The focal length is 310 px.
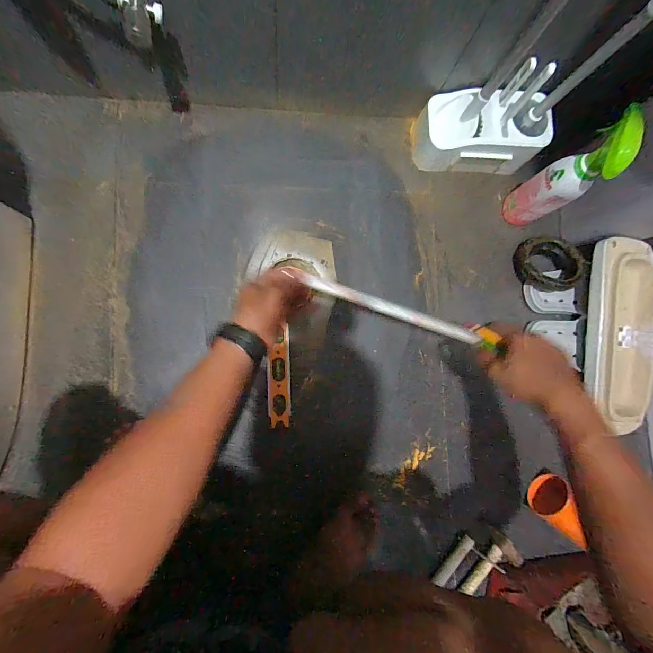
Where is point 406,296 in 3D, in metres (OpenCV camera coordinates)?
(0.155, -0.058, 0.603)

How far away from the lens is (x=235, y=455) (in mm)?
521

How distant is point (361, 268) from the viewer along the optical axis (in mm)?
606

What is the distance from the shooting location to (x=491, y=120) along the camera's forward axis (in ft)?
1.809

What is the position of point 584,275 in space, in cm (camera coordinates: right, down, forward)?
(50.0, -9.9, 60.3)

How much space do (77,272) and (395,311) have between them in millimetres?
544

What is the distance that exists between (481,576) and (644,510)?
0.396m

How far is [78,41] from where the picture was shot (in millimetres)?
466

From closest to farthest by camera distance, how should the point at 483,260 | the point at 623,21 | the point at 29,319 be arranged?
the point at 623,21, the point at 29,319, the point at 483,260

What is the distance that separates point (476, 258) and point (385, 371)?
29.6 cm

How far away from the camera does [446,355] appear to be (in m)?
0.602

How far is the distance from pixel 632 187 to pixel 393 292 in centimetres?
41.5

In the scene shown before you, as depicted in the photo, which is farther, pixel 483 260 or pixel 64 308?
pixel 483 260

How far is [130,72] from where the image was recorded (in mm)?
513

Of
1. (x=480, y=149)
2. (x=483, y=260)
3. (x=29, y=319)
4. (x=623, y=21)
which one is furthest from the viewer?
(x=483, y=260)

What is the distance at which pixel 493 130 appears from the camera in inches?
21.70

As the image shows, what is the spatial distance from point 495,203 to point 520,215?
0.055 meters

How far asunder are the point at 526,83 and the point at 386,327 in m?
0.451

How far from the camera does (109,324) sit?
530mm

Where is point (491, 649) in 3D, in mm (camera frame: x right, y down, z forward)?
(131, 256, 247)

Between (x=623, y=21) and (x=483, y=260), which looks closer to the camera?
(x=623, y=21)

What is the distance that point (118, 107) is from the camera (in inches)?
20.81
